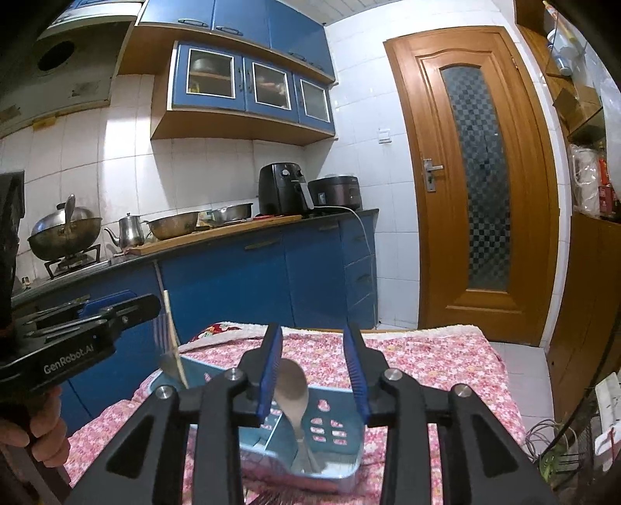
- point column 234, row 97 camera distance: 833 millimeters
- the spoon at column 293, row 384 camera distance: 160 millimeters
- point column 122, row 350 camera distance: 461 millimeters
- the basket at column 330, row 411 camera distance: 174 millimeters
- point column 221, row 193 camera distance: 1186 millimeters
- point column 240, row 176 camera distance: 1265 millimeters
